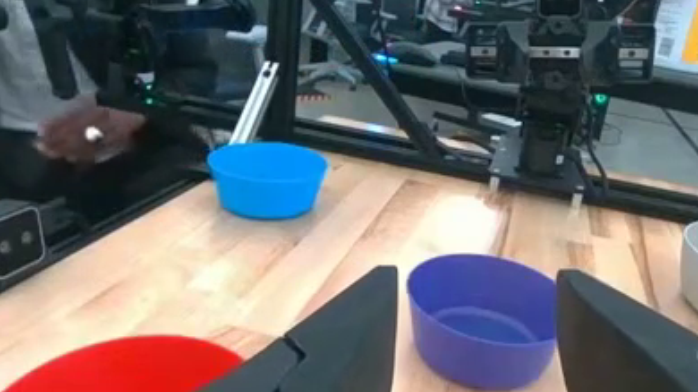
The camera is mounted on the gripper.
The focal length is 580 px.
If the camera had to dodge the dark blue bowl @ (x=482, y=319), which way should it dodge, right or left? left
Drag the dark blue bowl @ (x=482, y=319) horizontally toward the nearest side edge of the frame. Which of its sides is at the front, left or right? right
